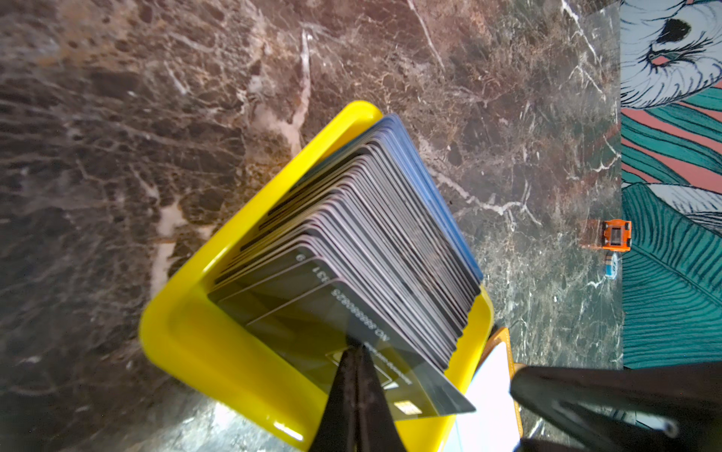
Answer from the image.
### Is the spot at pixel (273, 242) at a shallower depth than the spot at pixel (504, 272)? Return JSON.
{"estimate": true}

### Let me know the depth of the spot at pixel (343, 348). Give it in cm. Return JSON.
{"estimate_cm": 9.2}

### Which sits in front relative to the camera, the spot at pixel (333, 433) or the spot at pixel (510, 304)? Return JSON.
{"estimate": "spot at pixel (333, 433)"}

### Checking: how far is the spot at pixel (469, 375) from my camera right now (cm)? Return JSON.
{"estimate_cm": 13.0}

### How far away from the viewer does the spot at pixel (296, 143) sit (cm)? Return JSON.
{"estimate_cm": 11.9}

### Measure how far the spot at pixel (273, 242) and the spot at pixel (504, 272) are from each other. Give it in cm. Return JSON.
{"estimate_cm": 22.3}

